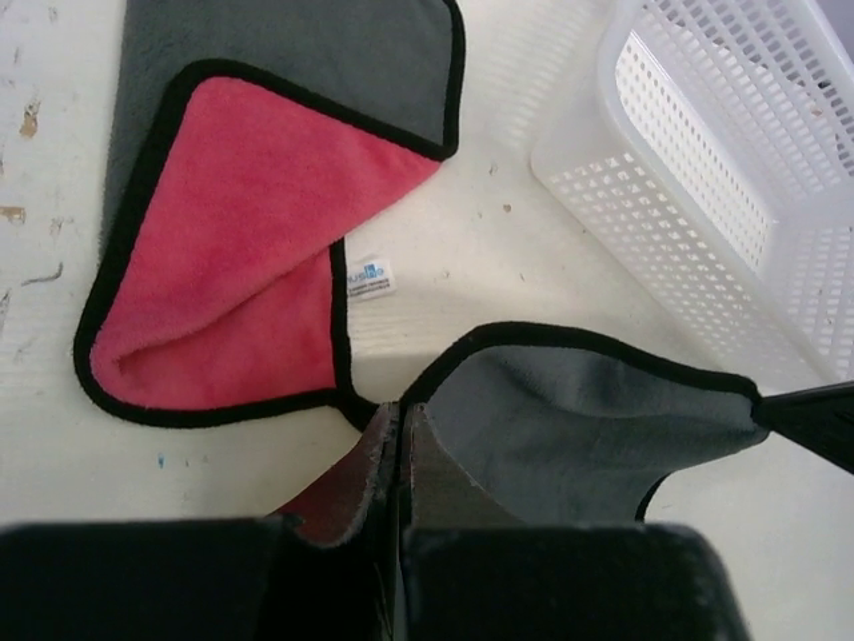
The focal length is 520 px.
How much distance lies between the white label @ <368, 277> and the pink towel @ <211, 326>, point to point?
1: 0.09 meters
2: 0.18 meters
1
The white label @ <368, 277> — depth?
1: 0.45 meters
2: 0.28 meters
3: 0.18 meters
2
